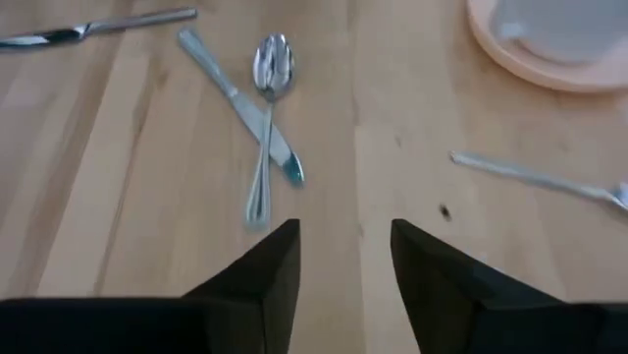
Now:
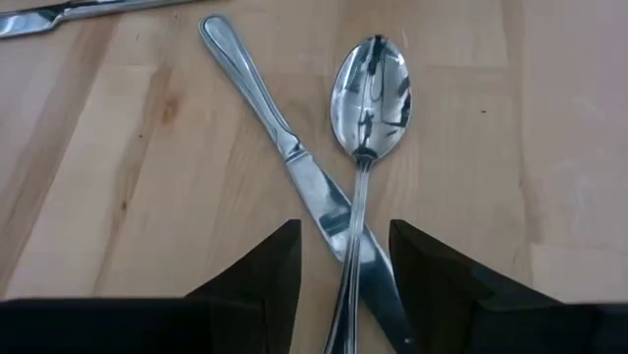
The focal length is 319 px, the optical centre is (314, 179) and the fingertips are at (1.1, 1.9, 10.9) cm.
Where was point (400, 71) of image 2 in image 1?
[288, 49]
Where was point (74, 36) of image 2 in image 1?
[95, 43]
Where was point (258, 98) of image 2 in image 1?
[214, 70]
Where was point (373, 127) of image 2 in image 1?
[274, 76]
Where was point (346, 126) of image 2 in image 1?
[259, 76]
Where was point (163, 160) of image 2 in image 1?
[160, 106]
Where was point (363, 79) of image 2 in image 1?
[269, 55]
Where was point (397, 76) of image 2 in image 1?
[287, 52]
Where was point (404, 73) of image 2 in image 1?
[288, 48]
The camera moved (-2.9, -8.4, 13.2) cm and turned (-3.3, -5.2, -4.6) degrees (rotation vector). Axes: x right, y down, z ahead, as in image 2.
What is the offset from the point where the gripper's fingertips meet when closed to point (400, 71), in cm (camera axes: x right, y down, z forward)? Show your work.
In image 1: (288, 49)
Lens distortion: small
Without the rotation = (288, 49) rotated by (3.3, 5.2, 4.6) degrees = (328, 27)
Parallax in x = 328 - 400 = -72 px
Pixels from centre = 328 - 314 = 14 px
Depth = (focal length * move right - pixels from centre * move ahead) / parallax = (319 * (-2.9) - 14 * 13.2) / (-72) = (-925.1 - 184.8) / (-72) = -1109.9 / (-72) = 15.4 cm
Right of the camera = (x - centre x) * depth / focal length = (400 - 314) * 15.4 / 319 = 4.2 cm
Down from the camera = (y - centre y) * depth / focal length = (71 - 179) * 15.4 / 319 = -5.2 cm
From the fingertips = (right, down, depth) - fingertips = (4.2, -5.2, 15.4) - (1.1, 1.9, 10.9) = (3.1, -7.1, 4.5) cm
Between the fingers? no
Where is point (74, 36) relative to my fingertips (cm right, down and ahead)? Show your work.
In image 1: (95, 43)
Lens distortion: small
Without the rotation = (95, 43) rotated by (3.3, 5.2, 4.6) degrees = (142, 13)
Parallax in x = 142 - 74 = 68 px
Pixels from centre = 142 - 314 = -172 px
Depth = (focal length * move right - pixels from centre * move ahead) / parallax = (319 * (-2.9) - (-172) * 13.2) / 68 = (-925.1 - (-2270.4)) / 68 = 1345.3 / 68 = 19.8 cm
Right of the camera ≈ -15.2 cm
Down from the camera ≈ -8.9 cm
From the fingertips = (right, down, depth) - fingertips = (-15.2, -8.9, 19.8) - (1.1, 1.9, 10.9) = (-16.3, -10.8, 8.9) cm
Between the fingers? no
